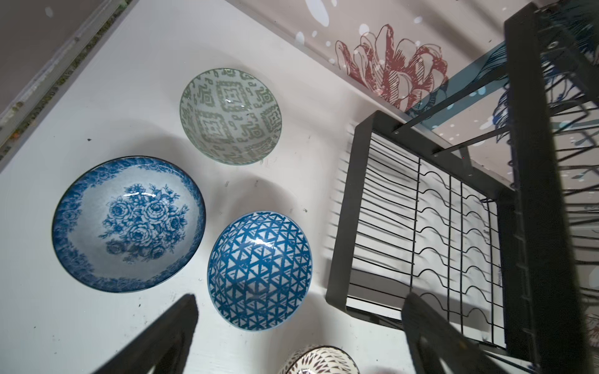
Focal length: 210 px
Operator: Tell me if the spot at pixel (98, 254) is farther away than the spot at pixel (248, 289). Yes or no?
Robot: No.
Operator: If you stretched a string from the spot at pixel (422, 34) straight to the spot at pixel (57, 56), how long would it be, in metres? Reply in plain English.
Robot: They're about 0.547 meters apart.
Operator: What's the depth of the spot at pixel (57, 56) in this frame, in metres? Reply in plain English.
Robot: The camera is 0.286 meters from the spot at pixel (57, 56).
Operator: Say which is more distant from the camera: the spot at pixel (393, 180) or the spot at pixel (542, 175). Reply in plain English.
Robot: The spot at pixel (393, 180), by depth.
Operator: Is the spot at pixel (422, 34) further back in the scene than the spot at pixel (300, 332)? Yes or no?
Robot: Yes.
